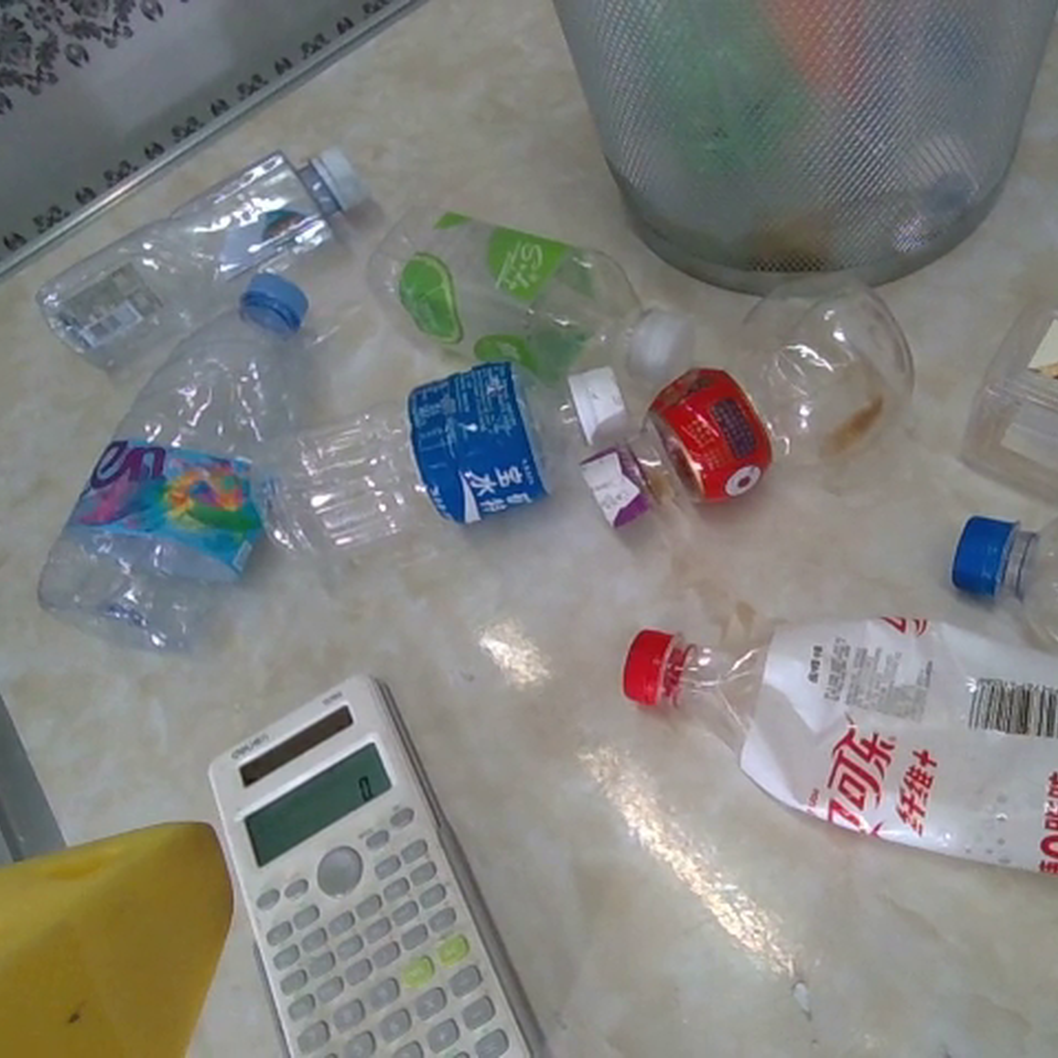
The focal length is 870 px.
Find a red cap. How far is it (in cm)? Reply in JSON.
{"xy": [651, 649], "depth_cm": 33.1}
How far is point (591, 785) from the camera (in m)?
0.34
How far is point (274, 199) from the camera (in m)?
0.49
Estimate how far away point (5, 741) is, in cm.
40.2
